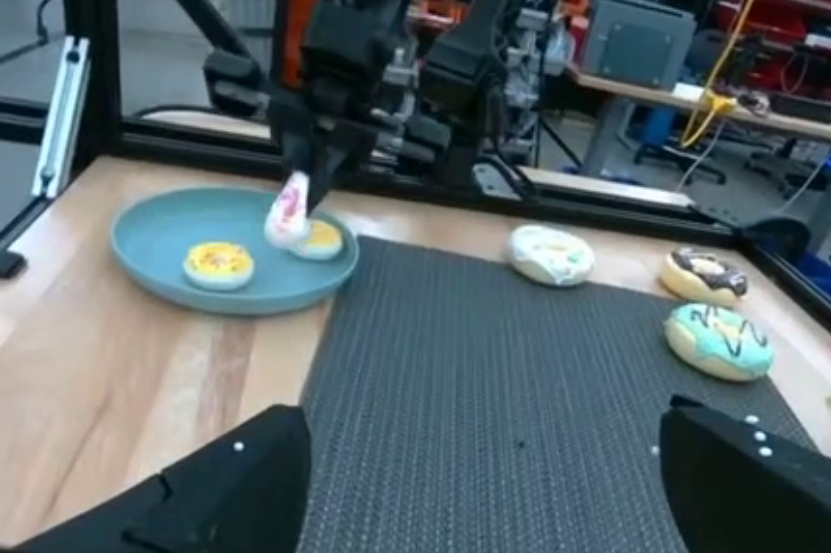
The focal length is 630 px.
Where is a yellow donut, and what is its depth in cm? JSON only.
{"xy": [217, 260], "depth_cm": 45.0}
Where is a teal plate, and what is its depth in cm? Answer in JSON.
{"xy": [182, 219], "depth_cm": 51.7}
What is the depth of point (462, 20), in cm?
60.9
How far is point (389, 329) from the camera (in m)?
0.456
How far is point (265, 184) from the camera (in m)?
0.627
